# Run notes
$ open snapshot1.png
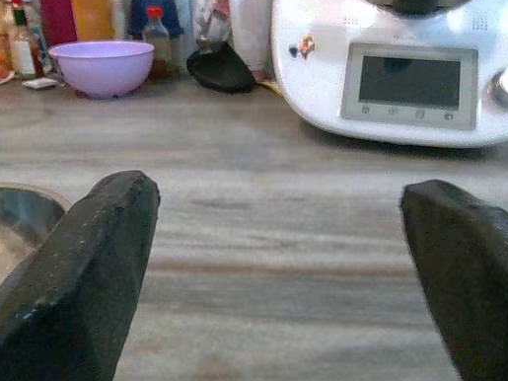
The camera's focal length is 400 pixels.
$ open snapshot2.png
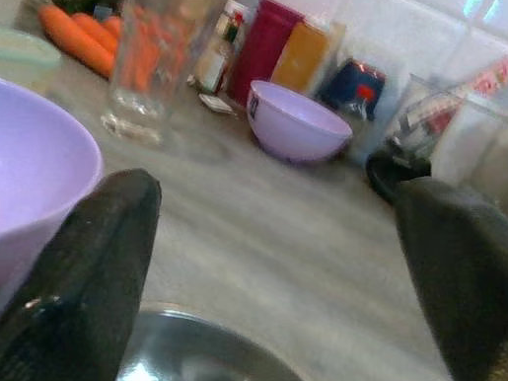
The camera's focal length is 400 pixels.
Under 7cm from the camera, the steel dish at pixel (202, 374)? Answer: Nope
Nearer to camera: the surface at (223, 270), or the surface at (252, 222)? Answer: surface at (223, 270)
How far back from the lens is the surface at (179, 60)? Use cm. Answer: 33.3
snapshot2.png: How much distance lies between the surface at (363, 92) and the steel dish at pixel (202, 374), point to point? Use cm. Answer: 47.3
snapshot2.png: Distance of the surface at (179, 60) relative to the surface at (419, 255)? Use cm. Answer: 29.1
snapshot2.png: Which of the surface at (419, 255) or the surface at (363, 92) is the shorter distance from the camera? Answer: surface at (419, 255)
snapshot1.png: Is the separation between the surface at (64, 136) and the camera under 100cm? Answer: Yep
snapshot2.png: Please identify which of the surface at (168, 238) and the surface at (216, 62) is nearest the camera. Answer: surface at (168, 238)
